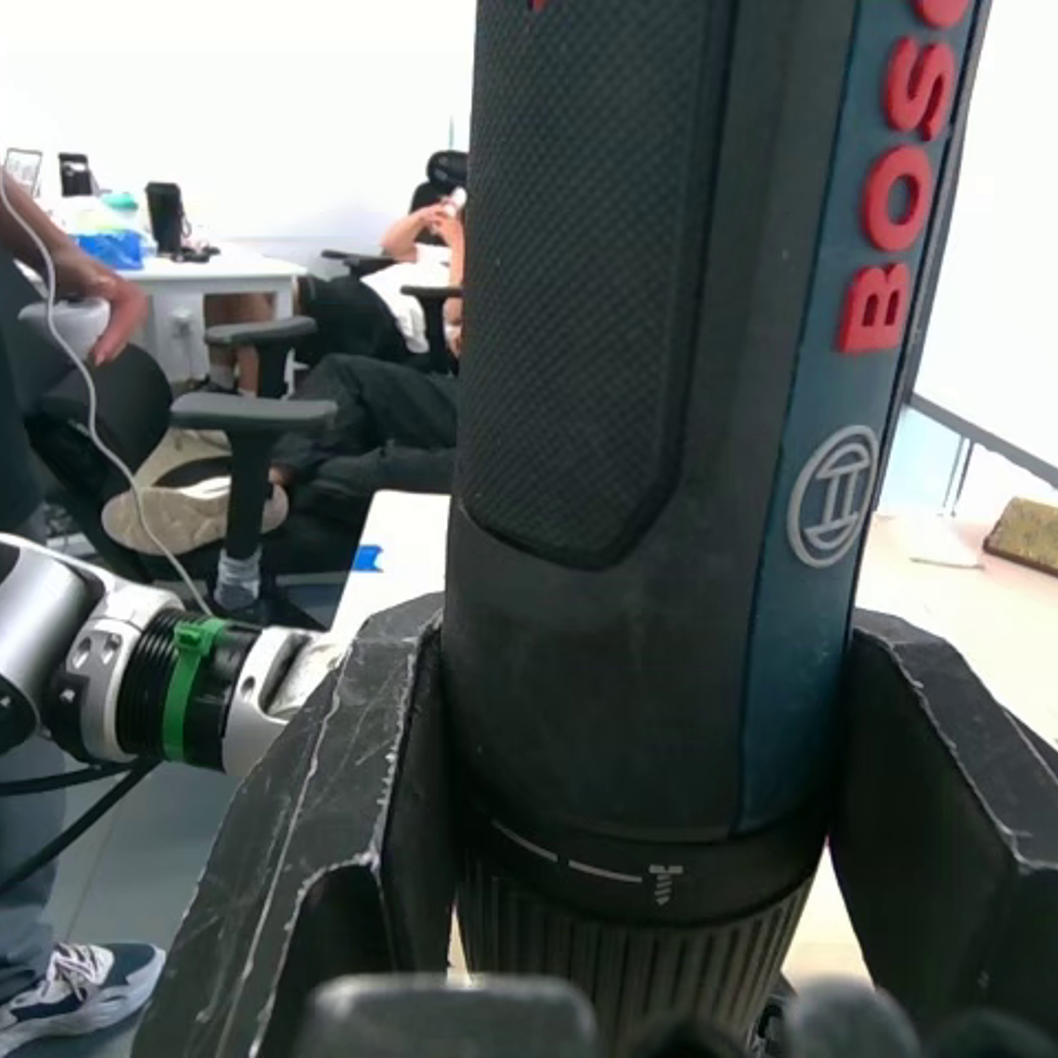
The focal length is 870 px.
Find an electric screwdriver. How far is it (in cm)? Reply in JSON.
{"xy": [686, 331], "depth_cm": 5.7}
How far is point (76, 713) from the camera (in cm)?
31.4
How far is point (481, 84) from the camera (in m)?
0.063
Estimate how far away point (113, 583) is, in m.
0.341
